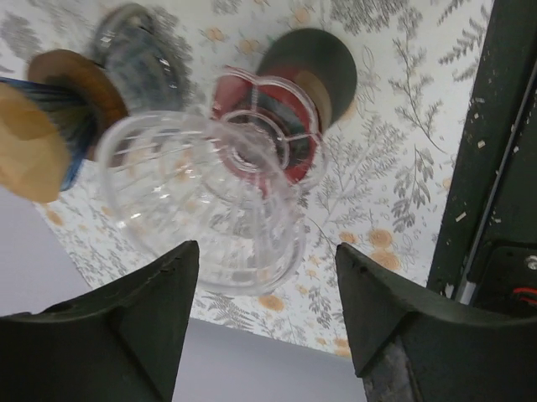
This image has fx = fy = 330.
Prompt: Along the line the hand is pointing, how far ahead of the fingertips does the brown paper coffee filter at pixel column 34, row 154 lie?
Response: 8.7cm

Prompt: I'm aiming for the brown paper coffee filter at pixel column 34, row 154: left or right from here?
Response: Left

